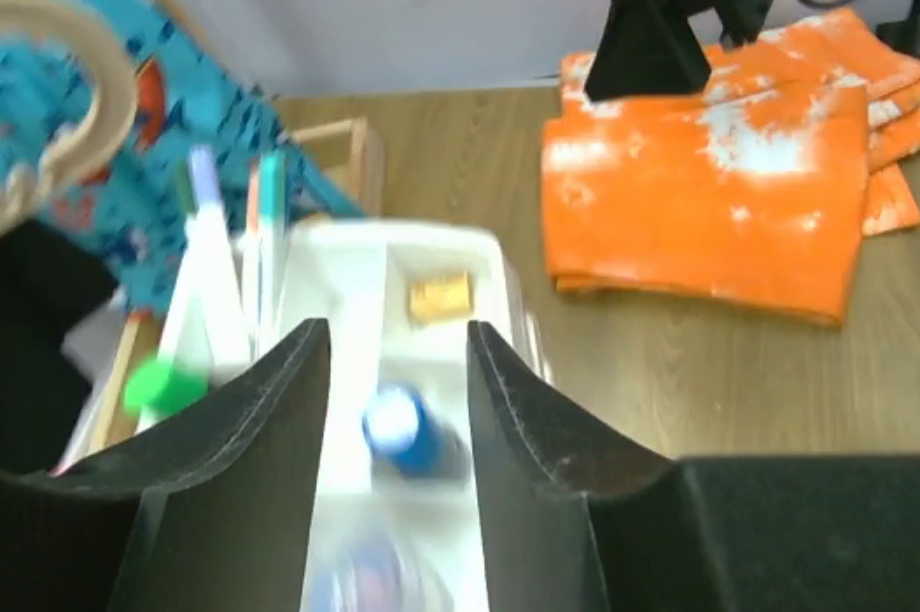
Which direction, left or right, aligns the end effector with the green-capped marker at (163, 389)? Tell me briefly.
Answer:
The green-capped marker at (163, 389)? left.
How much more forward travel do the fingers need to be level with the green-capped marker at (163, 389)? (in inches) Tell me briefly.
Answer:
Looks like 2.2 inches.
